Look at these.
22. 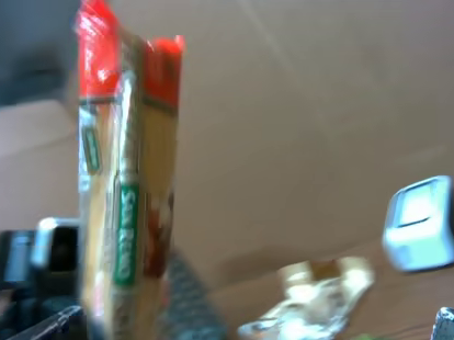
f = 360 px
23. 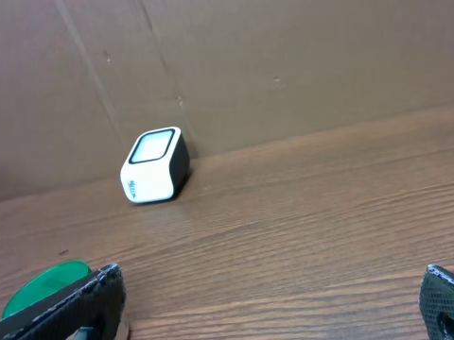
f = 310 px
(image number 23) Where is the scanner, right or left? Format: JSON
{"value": "left"}
